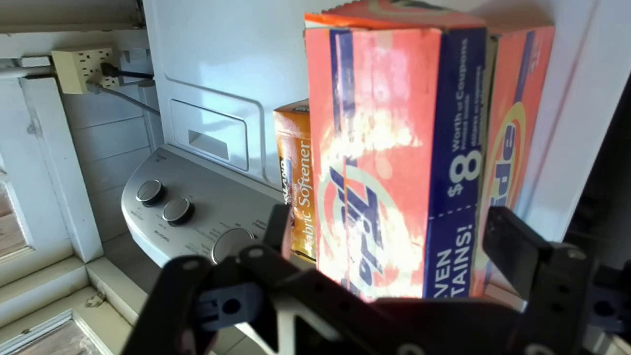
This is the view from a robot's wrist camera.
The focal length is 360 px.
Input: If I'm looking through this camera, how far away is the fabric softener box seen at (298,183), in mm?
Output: 379 mm
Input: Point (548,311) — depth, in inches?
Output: 3.3 in
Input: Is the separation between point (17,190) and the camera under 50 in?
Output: yes
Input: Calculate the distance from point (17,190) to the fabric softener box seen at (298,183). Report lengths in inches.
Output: 28.0 in
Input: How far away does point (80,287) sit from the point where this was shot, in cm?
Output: 85.8 cm
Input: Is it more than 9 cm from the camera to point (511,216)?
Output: yes
